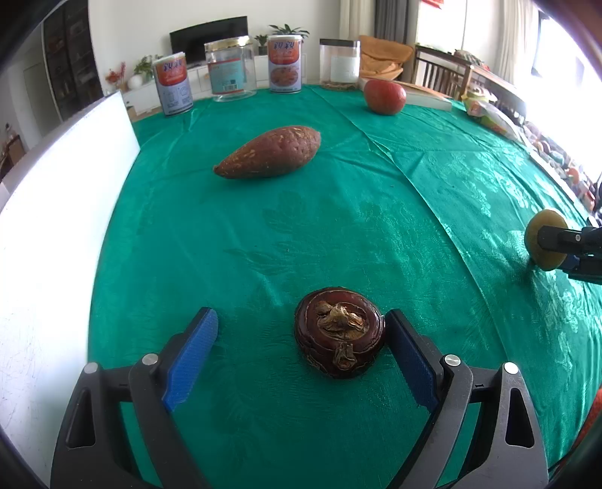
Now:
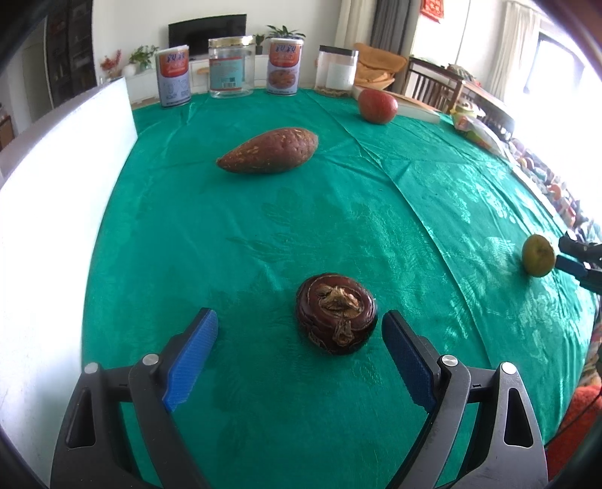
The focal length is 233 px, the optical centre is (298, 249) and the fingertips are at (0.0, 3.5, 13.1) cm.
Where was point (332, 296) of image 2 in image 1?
[331, 316]
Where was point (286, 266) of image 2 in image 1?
[287, 278]
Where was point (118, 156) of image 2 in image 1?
[119, 169]
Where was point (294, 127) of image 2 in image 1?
[294, 126]
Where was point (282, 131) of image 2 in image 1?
[280, 130]
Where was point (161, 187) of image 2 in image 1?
[161, 199]
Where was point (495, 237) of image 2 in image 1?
[518, 230]
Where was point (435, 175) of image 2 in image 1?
[450, 166]
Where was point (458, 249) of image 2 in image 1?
[479, 248]
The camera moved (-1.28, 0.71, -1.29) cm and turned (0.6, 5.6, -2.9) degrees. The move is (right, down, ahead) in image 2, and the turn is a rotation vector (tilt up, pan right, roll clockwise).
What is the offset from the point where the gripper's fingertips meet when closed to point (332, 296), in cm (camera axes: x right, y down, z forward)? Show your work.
In image 1: (331, 316)
Lens distortion: small
With the camera's turn undone = (331, 316) rotated by (-0.6, -5.6, 2.9) degrees = (305, 319)
Parallax in x = 305 − 332 = -27 px
Pixels from centre = 305 − 298 = 7 px
Depth = (focal length × move right − pixels from centre × move ahead) ÷ parallax = (233 × (-1.28) − 7 × (-1.29)) ÷ (-27) = (-298.24 − (-9.03)) ÷ (-27) = -289.21 ÷ (-27) = 10.7 cm
Right of the camera = (x − centre x) × depth ÷ focal length = (332 − 298) × 10.7 ÷ 233 = 1.6 cm
Down from the camera = (y − centre y) × depth ÷ focal length = (296 − 249) × 10.7 ÷ 233 = 2.2 cm
Offset = (right, down, depth) − fingertips = (1.6, 2.2, 10.7) − (0.0, 3.5, 13.1) = (1.6, -1.3, -2.4) cm
Between the fingers? no
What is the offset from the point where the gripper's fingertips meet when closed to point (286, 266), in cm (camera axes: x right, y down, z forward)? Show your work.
In image 1: (287, 278)
Lens distortion: small
With the camera's turn undone = (287, 278) rotated by (-0.6, -5.6, 2.9) degrees = (262, 280)
Parallax in x = 262 − 286 = -24 px
Pixels from centre = 262 − 298 = -36 px
Depth = (focal length × move right − pixels from centre × move ahead) ÷ parallax = (233 × (-1.28) − (-36) × (-1.29)) ÷ (-24) = (-298.24 − 46.44) ÷ (-24) = -344.68 ÷ (-24) = 14.4 cm
Right of the camera = (x − centre x) × depth ÷ focal length = (286 − 298) × 14.4 ÷ 233 = -0.7 cm
Down from the camera = (y − centre y) × depth ÷ focal length = (266 − 249) × 14.4 ÷ 233 = 1.1 cm
Offset = (right, down, depth) − fingertips = (-0.7, 1.1, 14.4) − (0.0, 3.5, 13.1) = (-0.7, -2.4, 1.3) cm
Between the fingers? no
